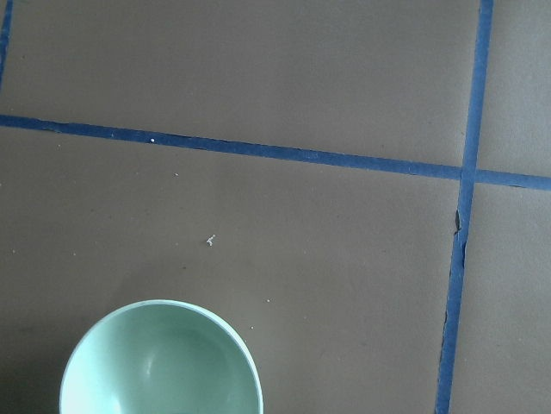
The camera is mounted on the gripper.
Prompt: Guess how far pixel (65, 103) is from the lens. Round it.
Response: Approx. 34 centimetres.

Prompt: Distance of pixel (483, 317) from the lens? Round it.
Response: Approx. 30 centimetres.

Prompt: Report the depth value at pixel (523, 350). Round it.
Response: Approx. 29 centimetres.

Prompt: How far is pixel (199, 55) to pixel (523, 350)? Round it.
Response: Approx. 34 centimetres.

